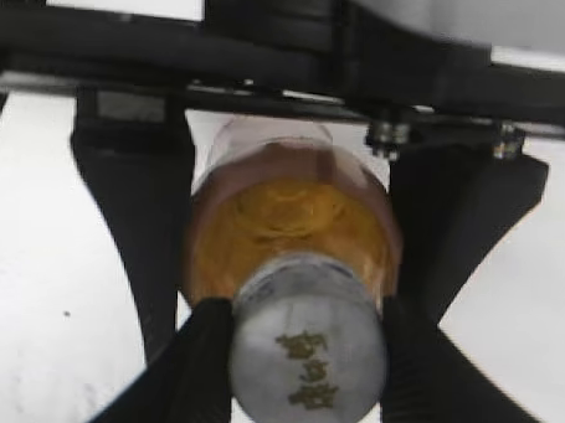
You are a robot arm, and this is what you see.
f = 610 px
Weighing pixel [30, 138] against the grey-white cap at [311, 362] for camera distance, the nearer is the grey-white cap at [311, 362].
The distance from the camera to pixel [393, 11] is 6.5 cm.
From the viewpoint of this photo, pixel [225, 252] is 14.7 cm away.
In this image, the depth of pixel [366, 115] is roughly 13.1 cm.
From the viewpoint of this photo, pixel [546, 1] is 6.2 cm away.
